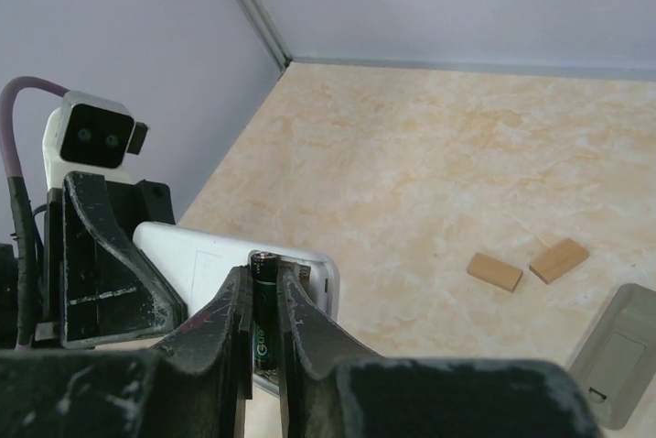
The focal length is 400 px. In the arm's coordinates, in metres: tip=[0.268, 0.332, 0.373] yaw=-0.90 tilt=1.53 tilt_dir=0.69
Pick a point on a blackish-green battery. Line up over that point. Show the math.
Blackish-green battery: at (263, 314)
Where the gripper would land: (428, 429)
Offset right in the image: about 0.003 m
Offset up in the image: about -0.019 m (measured in the arm's xy plane; from this camera angle, the point appears above the landing spot)
Image right, in the arm's axes = (cos(yaw), sin(yaw)) = (cos(-0.90), sin(-0.90)) = (0.622, -0.783)
Image up, in the arm's axes = (-sin(yaw), cos(yaw)) = (0.783, 0.622)
Move = offset right * image right + offset up * image up = 0.003 * (0.622, -0.783) + (-0.019) * (0.783, 0.622) = (-0.013, -0.014) m
Goal = tip + move = (0.268, 0.332) + (-0.013, -0.014) = (0.255, 0.318) m
Length of the move = sqrt((-0.013)^2 + (-0.014)^2) = 0.019 m
Lined up already (within 0.02 m)? 0.019 < 0.02, so yes
